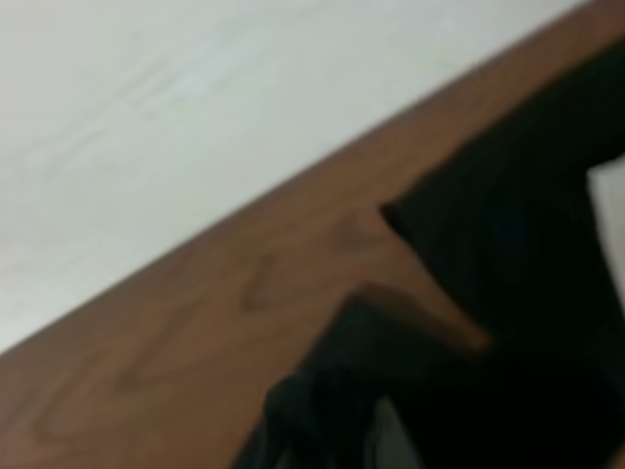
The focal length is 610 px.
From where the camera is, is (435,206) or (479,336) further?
(435,206)

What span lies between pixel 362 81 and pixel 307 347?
199 mm

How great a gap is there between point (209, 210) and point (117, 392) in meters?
0.173

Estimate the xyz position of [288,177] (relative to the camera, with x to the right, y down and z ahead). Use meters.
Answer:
(-0.019, -0.048, 0.522)

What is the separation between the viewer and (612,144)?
0.359 meters

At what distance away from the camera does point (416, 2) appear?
408 mm

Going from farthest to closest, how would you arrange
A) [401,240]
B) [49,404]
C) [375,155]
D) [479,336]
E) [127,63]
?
[49,404] > [375,155] > [401,240] > [127,63] > [479,336]

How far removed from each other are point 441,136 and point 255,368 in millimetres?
222

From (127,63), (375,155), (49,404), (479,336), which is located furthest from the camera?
(49,404)

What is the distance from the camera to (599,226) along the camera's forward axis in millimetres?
346

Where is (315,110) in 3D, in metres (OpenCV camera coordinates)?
(0.003, -0.095, 0.467)

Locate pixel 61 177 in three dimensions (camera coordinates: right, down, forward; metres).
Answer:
(-0.188, -0.043, 0.472)

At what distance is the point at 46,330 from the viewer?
623mm

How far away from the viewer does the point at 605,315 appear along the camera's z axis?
0.331m

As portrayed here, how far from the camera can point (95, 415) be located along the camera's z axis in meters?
0.534

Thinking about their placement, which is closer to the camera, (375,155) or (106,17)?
(106,17)

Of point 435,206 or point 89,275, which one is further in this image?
point 89,275

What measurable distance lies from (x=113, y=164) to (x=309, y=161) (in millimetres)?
153

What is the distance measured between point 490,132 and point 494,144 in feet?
0.038

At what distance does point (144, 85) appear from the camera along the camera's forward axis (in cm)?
42.0

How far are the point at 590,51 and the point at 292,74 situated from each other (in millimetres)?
209

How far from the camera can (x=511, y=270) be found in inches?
14.66

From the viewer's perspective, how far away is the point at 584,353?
331 mm
